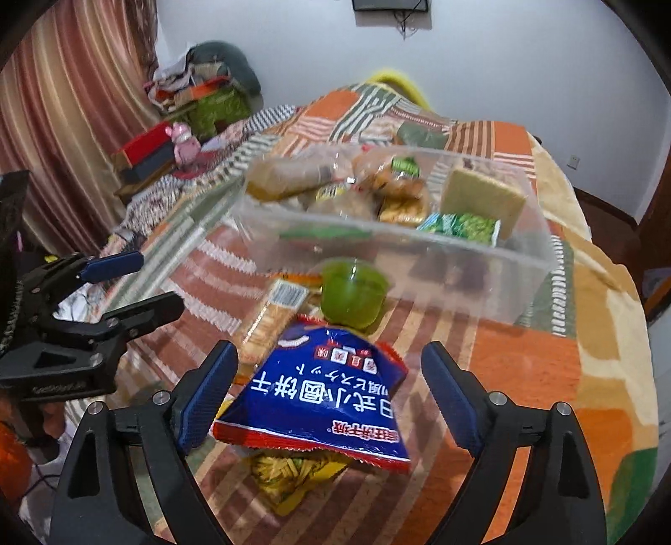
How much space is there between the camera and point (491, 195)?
0.176m

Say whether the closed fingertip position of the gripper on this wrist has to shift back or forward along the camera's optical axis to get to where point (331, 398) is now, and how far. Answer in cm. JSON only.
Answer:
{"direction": "back", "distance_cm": 2.2}

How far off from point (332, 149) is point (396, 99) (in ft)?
1.958

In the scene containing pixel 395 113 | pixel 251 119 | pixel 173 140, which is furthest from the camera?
pixel 251 119

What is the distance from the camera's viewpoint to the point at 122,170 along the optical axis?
30.91 inches

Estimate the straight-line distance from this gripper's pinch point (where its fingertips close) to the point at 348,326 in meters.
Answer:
0.050

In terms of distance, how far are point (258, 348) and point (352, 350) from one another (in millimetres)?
70

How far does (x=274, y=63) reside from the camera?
1.209 metres

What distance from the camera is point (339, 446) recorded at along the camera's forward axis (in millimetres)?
93

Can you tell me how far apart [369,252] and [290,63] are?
1684mm

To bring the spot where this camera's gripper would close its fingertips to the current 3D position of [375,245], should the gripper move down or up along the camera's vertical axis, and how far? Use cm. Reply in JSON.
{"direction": "up", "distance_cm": 5.9}

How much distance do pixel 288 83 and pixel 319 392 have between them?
1800 mm

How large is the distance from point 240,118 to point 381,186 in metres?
1.719

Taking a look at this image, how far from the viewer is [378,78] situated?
3.719 ft

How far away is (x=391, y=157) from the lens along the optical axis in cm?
21.7

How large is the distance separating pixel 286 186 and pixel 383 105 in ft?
2.086

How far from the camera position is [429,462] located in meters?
0.114

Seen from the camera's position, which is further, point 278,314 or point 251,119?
point 251,119

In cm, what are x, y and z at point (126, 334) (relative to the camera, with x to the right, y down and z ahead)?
(-10.3, 2.8, 10.0)

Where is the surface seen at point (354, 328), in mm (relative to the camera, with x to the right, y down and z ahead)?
(18, 35, 178)

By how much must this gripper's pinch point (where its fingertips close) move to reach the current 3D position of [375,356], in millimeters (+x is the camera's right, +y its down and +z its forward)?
(25, 5, 4)

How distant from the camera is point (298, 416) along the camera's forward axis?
4.01 inches

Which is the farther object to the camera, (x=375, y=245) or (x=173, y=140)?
(x=173, y=140)

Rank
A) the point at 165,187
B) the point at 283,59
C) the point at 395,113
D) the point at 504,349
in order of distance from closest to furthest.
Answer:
the point at 504,349, the point at 395,113, the point at 165,187, the point at 283,59

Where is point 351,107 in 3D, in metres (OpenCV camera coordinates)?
(0.066, -0.485, 0.619)

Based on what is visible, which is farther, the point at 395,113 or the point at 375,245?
the point at 395,113

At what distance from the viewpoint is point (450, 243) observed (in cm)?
13.9
